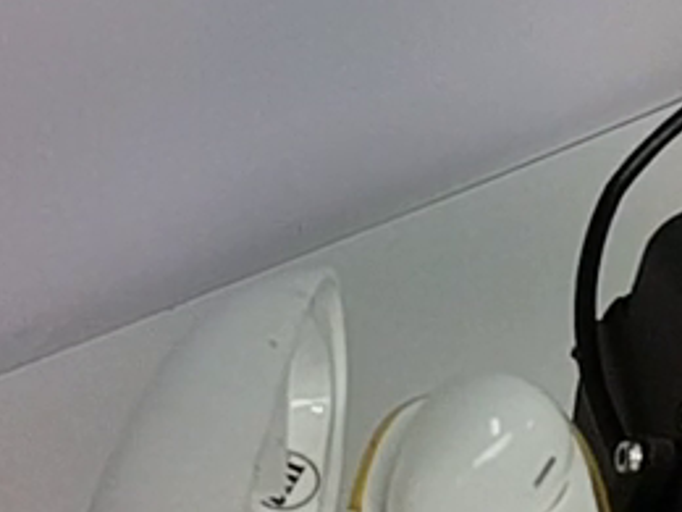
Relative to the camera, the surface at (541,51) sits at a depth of 76.8 centimeters.
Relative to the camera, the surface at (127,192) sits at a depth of 61.8 centimeters.
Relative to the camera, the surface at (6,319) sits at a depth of 60.4 centimeters.
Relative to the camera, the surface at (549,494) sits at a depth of 8.0 centimeters.
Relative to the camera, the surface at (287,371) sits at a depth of 7.8 centimeters.
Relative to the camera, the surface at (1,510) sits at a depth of 46.8 centimeters.
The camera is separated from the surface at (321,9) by 64.3 centimeters.
